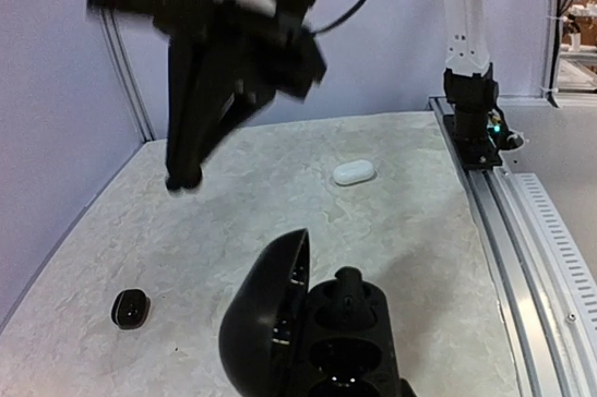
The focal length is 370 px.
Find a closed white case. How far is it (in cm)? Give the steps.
Position in the image: (355, 172)
Edge pixels: (332, 179), (375, 167)
Span in pixels = √((375 - 332)² + (179 - 167)²) = 45 px
Actual span ≈ 7.0 cm
Depth = focal length · actual span / span in pixels = 370 · 7.0 / 45 = 57.6 cm
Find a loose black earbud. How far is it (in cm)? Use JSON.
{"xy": [132, 308], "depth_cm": 39.9}
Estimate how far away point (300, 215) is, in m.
0.54
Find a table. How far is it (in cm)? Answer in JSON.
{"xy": [409, 231], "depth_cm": 47.9}
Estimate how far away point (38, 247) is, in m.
0.53
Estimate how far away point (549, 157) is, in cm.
57.9
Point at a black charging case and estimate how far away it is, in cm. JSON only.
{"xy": [342, 383], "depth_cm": 7.2}
